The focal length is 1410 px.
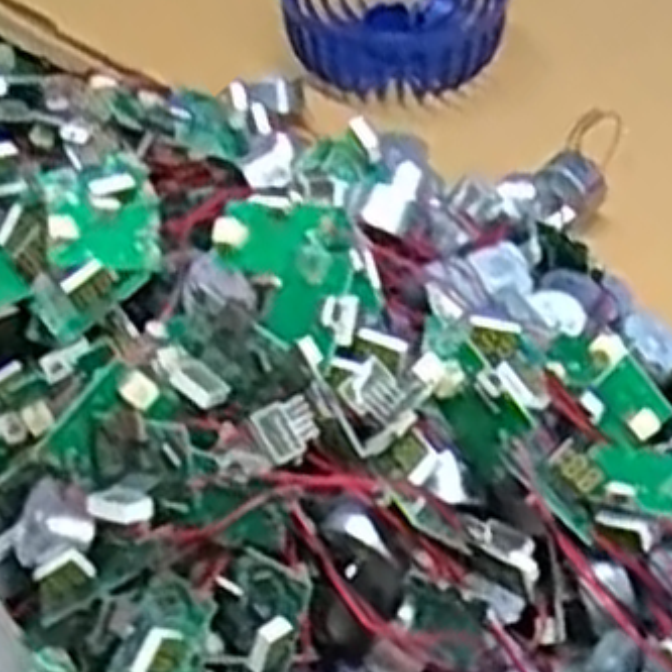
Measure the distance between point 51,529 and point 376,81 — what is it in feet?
0.880

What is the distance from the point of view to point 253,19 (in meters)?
0.702

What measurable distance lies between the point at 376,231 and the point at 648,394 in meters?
0.094

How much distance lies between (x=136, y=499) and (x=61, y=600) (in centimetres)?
5.5

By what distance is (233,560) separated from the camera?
34.6cm

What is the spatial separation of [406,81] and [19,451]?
239 mm

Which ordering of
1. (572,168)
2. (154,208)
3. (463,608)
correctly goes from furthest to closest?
(572,168), (154,208), (463,608)

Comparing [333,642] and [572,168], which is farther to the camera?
[572,168]

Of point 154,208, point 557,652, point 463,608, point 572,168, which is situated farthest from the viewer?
point 572,168

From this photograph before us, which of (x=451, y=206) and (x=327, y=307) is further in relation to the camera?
(x=451, y=206)

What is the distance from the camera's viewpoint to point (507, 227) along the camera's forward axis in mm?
455

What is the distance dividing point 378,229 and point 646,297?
0.112 metres

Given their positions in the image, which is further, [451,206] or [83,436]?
[451,206]

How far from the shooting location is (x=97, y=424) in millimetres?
332

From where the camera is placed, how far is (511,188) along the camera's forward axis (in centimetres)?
47.2

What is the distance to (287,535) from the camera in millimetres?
339

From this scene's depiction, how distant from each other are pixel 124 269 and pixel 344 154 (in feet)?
0.302

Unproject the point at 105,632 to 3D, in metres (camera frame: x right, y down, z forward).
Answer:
(-0.056, 0.073, 0.347)

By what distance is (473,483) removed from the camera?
1.124 ft

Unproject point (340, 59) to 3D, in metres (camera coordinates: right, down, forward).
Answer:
(0.002, -0.108, 0.555)

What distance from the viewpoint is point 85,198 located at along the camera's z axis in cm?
40.2

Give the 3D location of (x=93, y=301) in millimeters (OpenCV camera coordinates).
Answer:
(-65, -9, 388)

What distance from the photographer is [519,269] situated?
1.411 feet
